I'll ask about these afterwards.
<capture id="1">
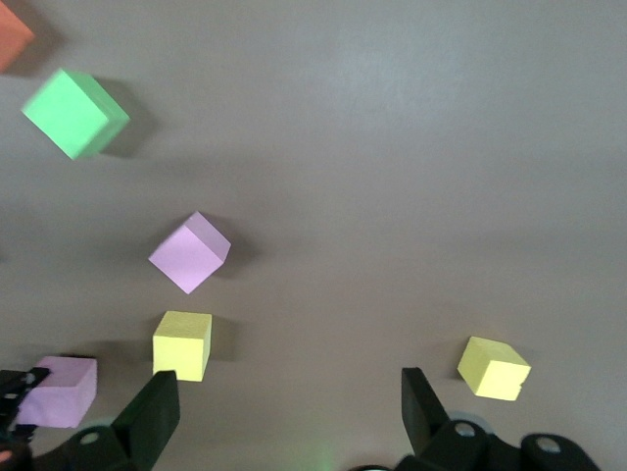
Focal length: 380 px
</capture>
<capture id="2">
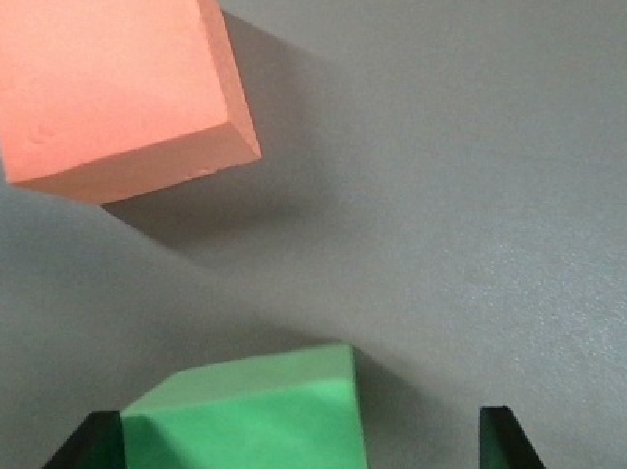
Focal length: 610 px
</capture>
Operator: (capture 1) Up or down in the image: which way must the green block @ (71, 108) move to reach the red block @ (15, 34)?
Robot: up
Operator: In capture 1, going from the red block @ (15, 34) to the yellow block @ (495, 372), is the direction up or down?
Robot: down
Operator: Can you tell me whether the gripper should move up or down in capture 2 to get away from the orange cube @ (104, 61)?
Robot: down
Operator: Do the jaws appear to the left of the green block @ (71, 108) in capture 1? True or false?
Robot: false
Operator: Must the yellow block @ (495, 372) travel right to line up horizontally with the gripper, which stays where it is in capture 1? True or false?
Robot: false
